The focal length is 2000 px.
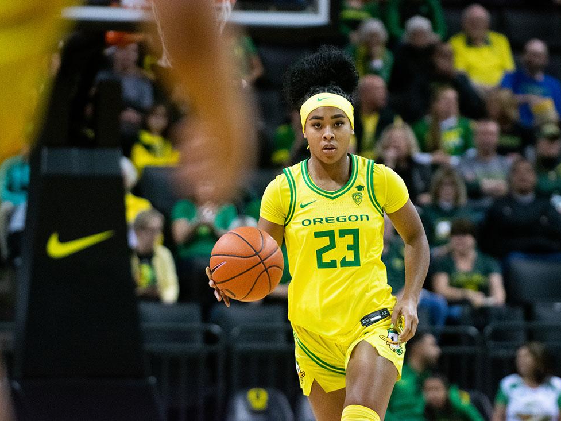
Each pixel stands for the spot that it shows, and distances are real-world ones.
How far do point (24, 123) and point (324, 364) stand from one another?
597cm

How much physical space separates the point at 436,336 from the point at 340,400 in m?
9.06

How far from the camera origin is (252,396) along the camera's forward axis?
17469 mm

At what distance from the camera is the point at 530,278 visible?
20541 millimetres

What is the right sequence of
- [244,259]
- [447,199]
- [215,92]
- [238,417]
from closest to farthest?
[215,92]
[244,259]
[238,417]
[447,199]

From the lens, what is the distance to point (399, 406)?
17.2 meters

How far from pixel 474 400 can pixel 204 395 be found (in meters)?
2.53

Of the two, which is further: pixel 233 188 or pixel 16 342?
pixel 16 342

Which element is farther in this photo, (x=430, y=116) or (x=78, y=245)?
(x=430, y=116)

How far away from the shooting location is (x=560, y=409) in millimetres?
17994

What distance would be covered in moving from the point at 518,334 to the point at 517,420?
6.84 feet

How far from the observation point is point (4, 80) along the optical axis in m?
4.06

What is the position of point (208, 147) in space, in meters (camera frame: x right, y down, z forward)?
(-0.15, -0.13, 4.04)

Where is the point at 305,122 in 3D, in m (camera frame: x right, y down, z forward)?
(0.13, -0.45, 10.25)

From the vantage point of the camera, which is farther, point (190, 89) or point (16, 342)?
point (16, 342)

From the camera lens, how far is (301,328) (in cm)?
1030

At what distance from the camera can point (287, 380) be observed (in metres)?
18.8

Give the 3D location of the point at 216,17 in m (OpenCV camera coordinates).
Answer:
(-0.12, -0.37, 3.87)

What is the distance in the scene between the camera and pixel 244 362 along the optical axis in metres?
18.6

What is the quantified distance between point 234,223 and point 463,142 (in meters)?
4.95

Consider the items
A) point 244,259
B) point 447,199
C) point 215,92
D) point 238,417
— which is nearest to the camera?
point 215,92

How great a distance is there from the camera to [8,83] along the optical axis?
4.09 metres

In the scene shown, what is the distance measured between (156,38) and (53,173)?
10523 millimetres
